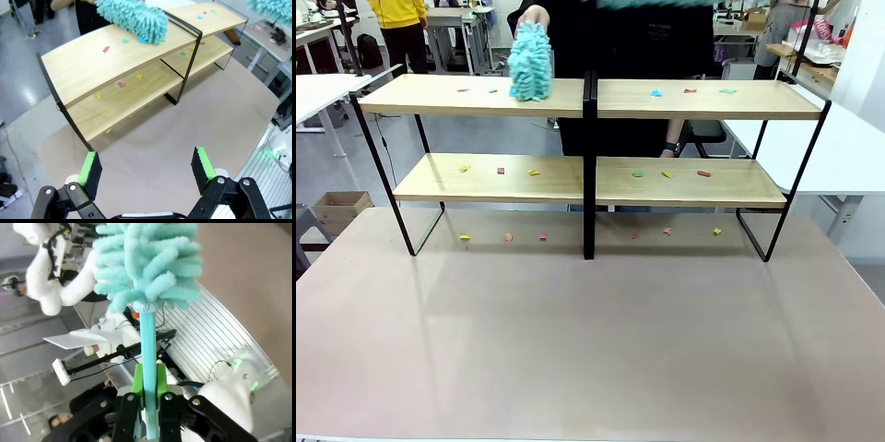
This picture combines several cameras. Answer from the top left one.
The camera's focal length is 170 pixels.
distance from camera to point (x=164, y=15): 0.39 m
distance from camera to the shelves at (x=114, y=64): 0.35 m
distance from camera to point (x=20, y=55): 2.12 m
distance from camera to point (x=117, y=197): 0.51 m
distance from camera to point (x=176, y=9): 0.54 m
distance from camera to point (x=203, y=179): 0.10 m
